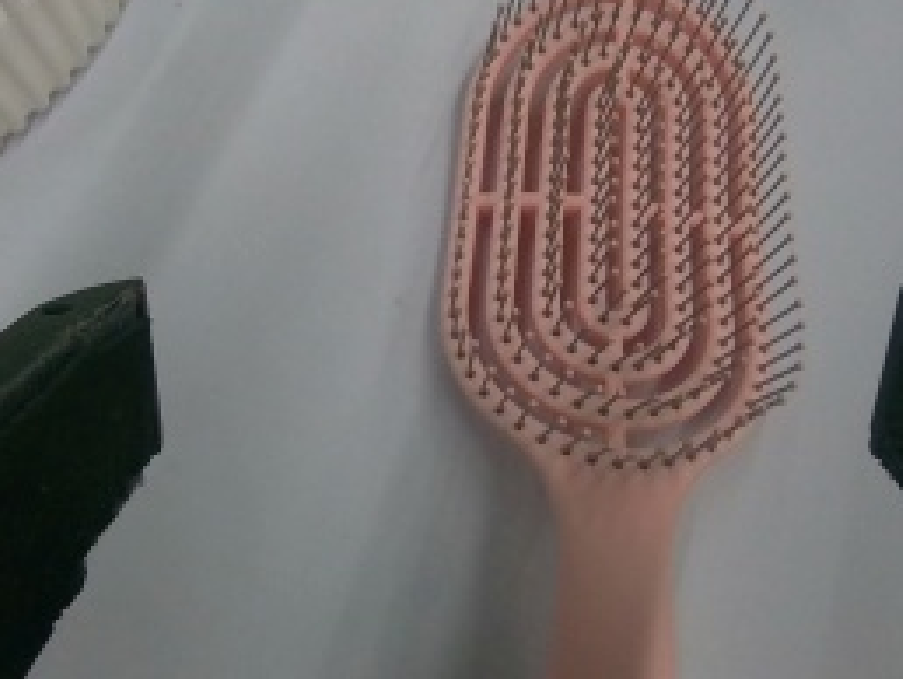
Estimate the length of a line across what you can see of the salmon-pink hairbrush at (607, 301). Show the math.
True size ~ 8.3 cm
Edges: (442, 301), (796, 301)
Apparent size = 796 - 442 = 354 px
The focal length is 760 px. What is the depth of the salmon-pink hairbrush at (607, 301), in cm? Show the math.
Depth = focal length * true size / apparent size = 760 * 8.3 / 354 = 17.8 cm
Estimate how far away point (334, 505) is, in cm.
15.9
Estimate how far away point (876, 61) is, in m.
0.20
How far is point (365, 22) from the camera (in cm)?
20.8
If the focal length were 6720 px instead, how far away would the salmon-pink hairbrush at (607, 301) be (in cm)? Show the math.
Depth = focal length * true size / apparent size = 6720 * 8.3 / 354 = 157.6 cm
